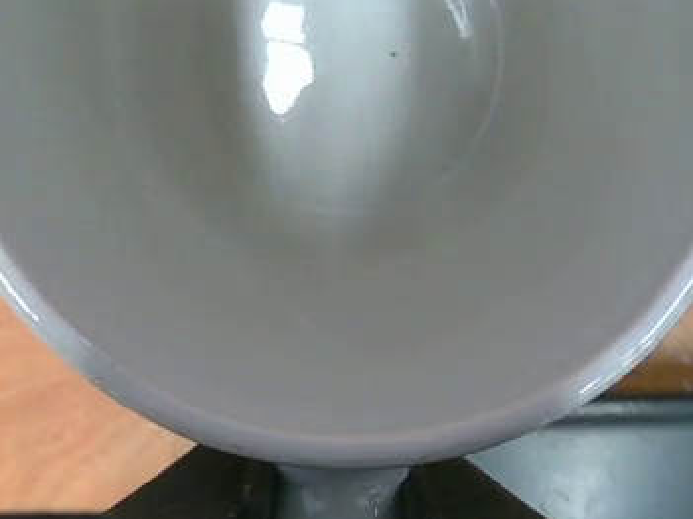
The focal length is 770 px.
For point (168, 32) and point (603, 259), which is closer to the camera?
point (603, 259)

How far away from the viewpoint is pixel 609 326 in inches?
3.02

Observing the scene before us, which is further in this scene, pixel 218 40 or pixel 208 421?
pixel 218 40

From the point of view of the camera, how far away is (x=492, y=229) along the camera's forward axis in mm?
109

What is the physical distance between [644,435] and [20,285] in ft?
0.62

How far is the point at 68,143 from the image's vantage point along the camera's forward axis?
0.09m

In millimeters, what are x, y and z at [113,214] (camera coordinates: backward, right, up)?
(-96, -29, 6)

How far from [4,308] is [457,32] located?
154 millimetres

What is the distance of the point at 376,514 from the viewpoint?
0.10 metres

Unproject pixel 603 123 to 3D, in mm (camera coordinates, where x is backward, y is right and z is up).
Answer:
(-99, 33, 17)

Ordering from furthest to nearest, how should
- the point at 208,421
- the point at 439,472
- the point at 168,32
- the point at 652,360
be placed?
the point at 652,360, the point at 168,32, the point at 439,472, the point at 208,421

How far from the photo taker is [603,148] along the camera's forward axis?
98mm

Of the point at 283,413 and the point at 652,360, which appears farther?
the point at 652,360

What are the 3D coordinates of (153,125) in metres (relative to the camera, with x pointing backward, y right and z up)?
(-0.113, -0.028, 0.019)

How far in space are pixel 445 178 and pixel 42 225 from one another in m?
0.07

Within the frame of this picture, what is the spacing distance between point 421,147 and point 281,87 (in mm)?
26

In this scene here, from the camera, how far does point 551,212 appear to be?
101 mm

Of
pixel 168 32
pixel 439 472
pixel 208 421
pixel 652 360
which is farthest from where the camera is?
pixel 652 360

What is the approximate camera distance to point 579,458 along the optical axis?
0.22 m

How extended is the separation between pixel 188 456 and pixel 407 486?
0.03 m

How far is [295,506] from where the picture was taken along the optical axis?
0.10m

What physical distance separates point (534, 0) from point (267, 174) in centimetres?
4.9

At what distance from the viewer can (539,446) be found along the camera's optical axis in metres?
0.22
